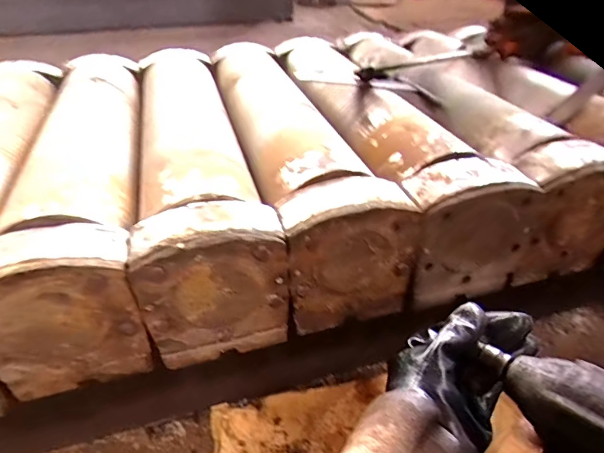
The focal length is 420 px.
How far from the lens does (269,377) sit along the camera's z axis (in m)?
0.903

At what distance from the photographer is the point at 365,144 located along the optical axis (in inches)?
25.78

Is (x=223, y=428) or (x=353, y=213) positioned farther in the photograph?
(x=223, y=428)

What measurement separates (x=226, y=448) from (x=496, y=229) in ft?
2.019

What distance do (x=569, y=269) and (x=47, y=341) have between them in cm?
73.5

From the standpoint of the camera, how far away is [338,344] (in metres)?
0.825

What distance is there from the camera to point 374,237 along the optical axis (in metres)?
0.479

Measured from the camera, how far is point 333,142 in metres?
0.636

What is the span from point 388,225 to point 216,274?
198 millimetres

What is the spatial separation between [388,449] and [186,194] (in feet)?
1.102

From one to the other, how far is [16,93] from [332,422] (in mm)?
882

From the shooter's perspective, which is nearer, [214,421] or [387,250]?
[387,250]

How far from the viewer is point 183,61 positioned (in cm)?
96.5

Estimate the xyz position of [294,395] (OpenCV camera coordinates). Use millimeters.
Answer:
(-17, 358, 889)

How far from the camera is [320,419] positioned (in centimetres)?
86.6

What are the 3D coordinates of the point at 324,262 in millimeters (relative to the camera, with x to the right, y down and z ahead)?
(26, 41, 480)

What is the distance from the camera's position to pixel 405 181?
543 mm

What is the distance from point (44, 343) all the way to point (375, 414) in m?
0.337

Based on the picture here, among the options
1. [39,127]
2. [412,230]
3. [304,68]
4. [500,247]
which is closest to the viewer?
[412,230]

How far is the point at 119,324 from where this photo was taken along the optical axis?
0.446 metres

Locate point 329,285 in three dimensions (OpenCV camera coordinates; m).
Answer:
(0.032, 0.070, 0.503)

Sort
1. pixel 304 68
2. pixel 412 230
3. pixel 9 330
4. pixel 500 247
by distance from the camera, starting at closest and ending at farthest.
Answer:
pixel 9 330 < pixel 412 230 < pixel 500 247 < pixel 304 68

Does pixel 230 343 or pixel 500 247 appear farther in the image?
pixel 500 247
